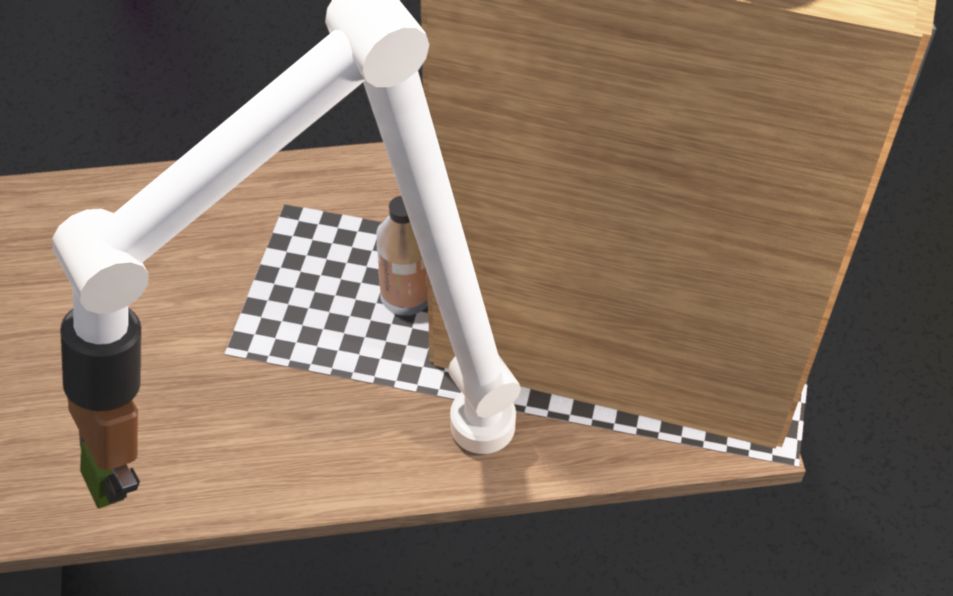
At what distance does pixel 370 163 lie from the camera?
72.18 inches

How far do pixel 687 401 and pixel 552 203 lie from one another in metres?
0.324

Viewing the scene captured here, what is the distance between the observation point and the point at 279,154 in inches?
72.46

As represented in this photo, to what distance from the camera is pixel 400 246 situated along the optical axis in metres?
1.593

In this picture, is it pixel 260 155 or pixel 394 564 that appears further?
pixel 394 564

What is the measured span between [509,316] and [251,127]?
54.0 cm

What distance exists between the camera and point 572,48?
3.941ft

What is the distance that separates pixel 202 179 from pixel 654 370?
0.638 m

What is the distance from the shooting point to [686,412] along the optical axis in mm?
1579

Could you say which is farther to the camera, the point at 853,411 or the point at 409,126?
the point at 853,411

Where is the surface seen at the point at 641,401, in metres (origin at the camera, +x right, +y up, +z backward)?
(0.183, -0.115, -1.587)

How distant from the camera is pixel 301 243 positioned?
1751 millimetres

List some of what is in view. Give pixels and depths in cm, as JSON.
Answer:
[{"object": "bottle", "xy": [400, 263], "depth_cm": 160.8}]

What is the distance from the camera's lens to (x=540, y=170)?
1333 mm

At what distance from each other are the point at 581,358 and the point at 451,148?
0.325 m

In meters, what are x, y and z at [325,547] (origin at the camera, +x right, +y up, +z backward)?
(-0.261, -0.432, -2.472)

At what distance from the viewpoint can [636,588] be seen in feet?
7.988

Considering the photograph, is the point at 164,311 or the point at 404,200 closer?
the point at 404,200
